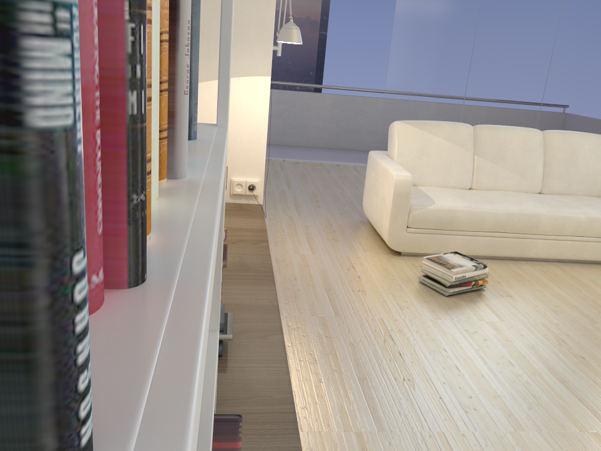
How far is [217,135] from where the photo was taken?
1019 millimetres

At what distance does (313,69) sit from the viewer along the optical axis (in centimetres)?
1326

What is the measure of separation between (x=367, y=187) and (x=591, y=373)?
2.21 meters

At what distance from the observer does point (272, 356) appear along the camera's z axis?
207cm

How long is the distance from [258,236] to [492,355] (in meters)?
1.53

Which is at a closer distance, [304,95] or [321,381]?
[321,381]

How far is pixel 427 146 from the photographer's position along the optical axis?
4.19 meters

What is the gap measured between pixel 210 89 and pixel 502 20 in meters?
4.23

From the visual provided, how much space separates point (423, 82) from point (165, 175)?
6401mm

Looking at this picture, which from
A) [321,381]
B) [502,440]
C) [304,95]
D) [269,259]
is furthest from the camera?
[304,95]

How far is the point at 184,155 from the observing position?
658mm

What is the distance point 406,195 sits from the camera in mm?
3642

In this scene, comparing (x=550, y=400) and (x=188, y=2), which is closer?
(x=188, y=2)

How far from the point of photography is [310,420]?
1988 millimetres

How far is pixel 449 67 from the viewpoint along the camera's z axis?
6579 mm

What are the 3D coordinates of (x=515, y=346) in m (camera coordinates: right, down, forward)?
(1.04, 0.58, 2.67)

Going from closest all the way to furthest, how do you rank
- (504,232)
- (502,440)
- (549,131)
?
(502,440) → (504,232) → (549,131)

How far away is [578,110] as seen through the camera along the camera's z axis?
6.91 m

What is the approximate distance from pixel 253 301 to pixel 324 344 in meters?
0.38

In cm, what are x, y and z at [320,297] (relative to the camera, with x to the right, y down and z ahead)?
(11, 39, 302)

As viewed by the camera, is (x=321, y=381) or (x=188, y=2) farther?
(x=321, y=381)

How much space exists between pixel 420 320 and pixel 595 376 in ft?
2.69

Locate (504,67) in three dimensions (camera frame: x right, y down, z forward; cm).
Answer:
(245, -190, 665)
